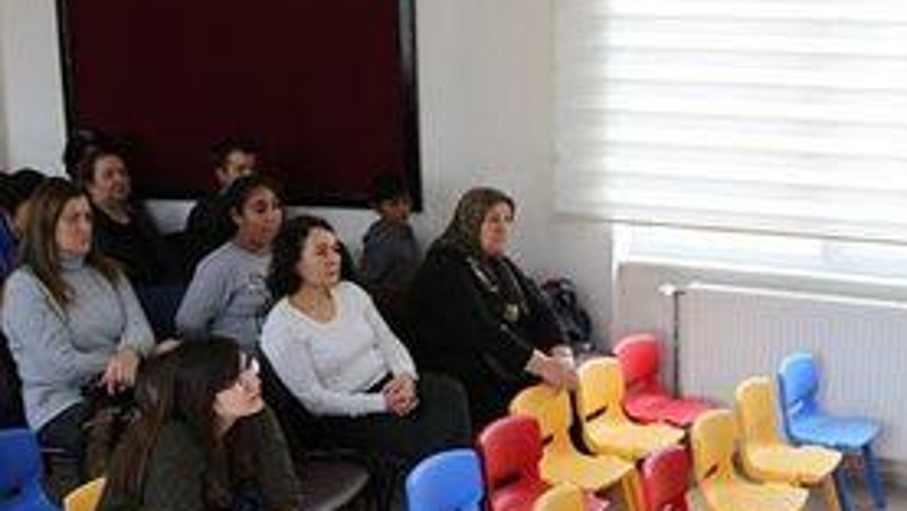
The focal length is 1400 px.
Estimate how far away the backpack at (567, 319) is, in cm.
591.0
